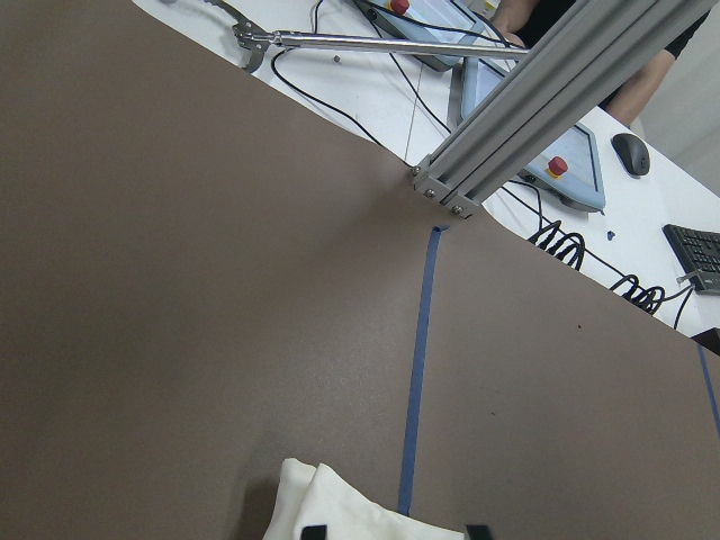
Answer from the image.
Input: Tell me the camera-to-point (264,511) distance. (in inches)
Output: 11.4 in
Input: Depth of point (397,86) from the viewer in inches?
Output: 30.9 in
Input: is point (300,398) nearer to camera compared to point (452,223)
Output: yes
